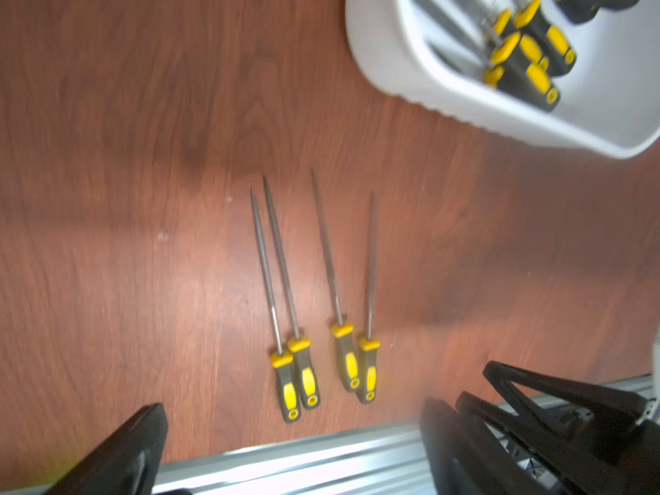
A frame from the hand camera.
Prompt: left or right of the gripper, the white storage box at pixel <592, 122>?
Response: Right.

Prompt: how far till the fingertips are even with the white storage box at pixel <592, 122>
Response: About 17.7 cm.

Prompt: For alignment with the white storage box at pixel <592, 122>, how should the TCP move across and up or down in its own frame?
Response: Right: 23.4 cm, then up: 7.6 cm.

